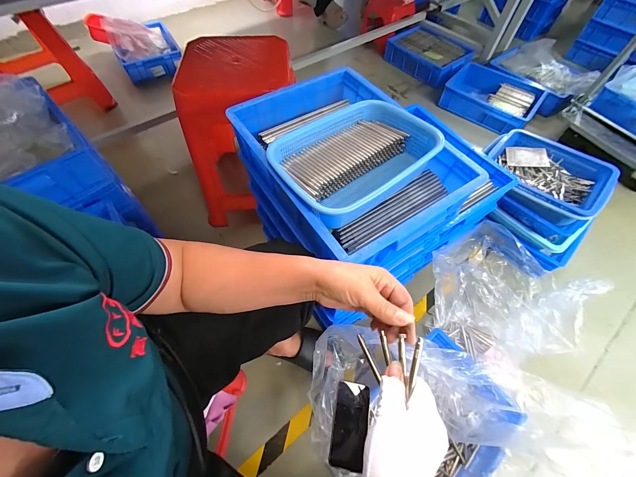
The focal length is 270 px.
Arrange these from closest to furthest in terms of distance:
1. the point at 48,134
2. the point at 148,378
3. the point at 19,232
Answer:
the point at 19,232, the point at 148,378, the point at 48,134

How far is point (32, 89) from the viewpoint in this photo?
0.658 metres

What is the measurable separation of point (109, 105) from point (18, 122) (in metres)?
0.685

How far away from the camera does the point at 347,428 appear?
1.898 ft

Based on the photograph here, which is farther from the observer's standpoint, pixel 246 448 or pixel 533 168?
pixel 533 168

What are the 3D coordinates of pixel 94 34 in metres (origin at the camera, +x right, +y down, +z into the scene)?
(-1.031, -0.942, 1.246)

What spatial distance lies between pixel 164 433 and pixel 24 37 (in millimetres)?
2053

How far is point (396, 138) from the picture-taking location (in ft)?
1.749

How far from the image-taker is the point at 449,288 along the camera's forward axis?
2.605 feet

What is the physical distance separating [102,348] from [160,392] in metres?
0.083

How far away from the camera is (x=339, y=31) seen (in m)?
1.791

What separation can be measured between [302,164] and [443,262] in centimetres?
54.5

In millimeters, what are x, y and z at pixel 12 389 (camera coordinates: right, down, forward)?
(-151, 74, 133)

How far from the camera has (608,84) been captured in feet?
3.364

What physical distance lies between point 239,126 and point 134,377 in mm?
412

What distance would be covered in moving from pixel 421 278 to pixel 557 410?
19.38 inches

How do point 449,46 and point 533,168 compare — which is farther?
point 449,46

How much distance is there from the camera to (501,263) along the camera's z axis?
0.878 meters

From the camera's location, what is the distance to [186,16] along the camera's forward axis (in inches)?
70.59

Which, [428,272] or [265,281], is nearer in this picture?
[265,281]

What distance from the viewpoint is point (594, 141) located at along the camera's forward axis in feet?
3.487

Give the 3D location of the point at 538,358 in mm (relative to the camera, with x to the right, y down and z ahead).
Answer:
(661, 359, 811)

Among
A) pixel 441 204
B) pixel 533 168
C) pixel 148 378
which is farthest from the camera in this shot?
pixel 533 168
